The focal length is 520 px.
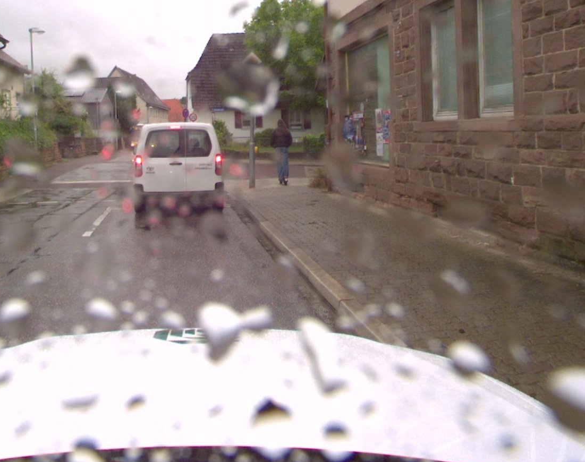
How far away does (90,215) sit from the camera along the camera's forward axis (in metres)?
9.58

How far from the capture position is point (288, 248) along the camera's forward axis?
22.6 feet

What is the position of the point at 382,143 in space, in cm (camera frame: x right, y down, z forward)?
(158, -162, 992)

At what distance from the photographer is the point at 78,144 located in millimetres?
34461

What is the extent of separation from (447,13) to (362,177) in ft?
12.0

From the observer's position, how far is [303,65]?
30.2m

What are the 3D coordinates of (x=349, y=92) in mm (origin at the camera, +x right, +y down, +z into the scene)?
(1185, -2968, 11315)

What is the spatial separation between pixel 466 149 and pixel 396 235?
1378mm

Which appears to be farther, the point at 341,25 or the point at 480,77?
the point at 341,25

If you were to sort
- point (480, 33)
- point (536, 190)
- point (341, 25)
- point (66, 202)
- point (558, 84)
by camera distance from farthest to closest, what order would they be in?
point (66, 202) → point (341, 25) → point (480, 33) → point (536, 190) → point (558, 84)

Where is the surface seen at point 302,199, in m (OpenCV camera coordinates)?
(0.14, -0.67, 11.03)

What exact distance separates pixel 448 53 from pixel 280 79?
32.1 meters

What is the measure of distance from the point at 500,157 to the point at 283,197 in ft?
19.0

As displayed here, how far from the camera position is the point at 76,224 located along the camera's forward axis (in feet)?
27.9

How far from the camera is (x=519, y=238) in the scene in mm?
6155

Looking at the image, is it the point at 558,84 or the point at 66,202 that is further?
the point at 66,202

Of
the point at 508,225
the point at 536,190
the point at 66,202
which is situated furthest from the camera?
the point at 66,202

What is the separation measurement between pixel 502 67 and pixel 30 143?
780 inches

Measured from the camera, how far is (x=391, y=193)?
9.14m

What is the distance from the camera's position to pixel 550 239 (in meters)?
5.68

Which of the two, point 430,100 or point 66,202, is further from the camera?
point 66,202

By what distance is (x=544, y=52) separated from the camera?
5.43 metres

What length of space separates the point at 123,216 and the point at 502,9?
6.87 metres
